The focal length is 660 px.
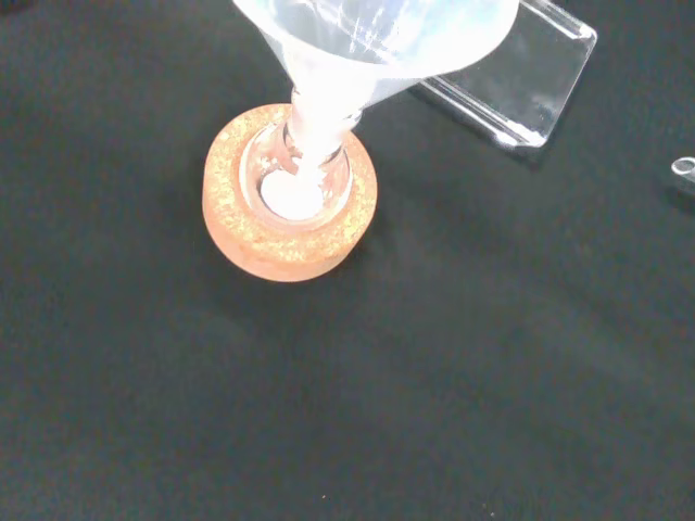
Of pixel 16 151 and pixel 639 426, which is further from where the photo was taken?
pixel 639 426

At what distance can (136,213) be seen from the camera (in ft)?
1.001

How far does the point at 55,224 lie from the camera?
0.294 metres

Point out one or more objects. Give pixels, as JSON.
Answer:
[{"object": "funnel", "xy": [375, 32]}, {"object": "cork ring", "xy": [288, 255]}]

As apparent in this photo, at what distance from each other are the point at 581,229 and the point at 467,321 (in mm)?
91

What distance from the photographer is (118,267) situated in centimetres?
29.6

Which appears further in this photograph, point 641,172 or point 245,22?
point 641,172

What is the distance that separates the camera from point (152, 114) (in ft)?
1.056

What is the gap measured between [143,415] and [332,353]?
86 millimetres

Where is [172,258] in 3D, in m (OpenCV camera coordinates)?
(-0.081, -0.001, 0.303)

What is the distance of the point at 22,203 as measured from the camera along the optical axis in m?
0.293

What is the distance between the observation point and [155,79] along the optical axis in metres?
0.328

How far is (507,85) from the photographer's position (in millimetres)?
382

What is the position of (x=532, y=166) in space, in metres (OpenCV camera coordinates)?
(0.102, -0.053, 0.372)

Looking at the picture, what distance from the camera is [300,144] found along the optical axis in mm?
262

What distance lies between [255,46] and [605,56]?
21.5 cm

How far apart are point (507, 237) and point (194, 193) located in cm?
16.3
